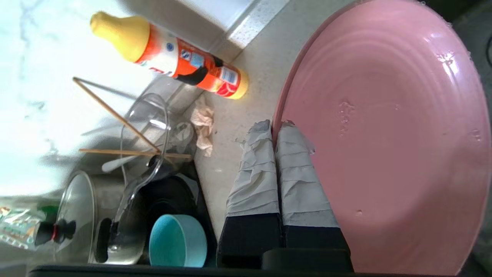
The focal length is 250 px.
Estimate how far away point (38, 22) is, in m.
0.321
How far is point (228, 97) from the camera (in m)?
0.439
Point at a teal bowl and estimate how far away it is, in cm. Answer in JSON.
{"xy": [177, 240], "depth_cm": 47.1}
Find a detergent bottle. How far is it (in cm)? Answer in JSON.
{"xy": [173, 58], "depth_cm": 33.5}
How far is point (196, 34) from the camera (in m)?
0.435
